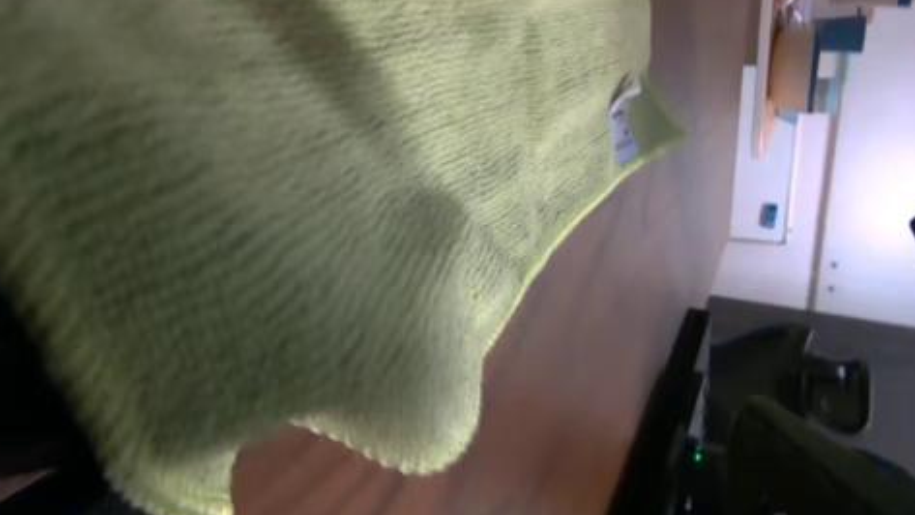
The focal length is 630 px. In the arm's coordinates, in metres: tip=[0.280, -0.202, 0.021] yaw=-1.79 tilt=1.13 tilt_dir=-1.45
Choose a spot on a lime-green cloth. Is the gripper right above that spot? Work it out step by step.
Lime-green cloth: at (260, 64)
Spot straight below the gripper: (295, 380)
Error right in the image ~ -0.010 m
Error up in the image ~ 0.053 m
Image right, in the arm's axes = (cos(yaw), sin(yaw)) = (cos(-1.79), sin(-1.79)) = (-0.217, -0.976)
Image up, in the arm's axes = (-sin(yaw), cos(yaw)) = (0.976, -0.217)
Move = error right * image right + error up * image up = -0.010 * (-0.217, -0.976) + 0.053 * (0.976, -0.217) = (0.054, -0.002) m
New position = tip + move = (0.280, -0.202) + (0.054, -0.002) = (0.334, -0.204) m
Distance to move = sqrt(0.054**2 + (-0.002)**2) = 0.054 m
Lined up (within 0.02 m)? 0.054 >= 0.02, so no
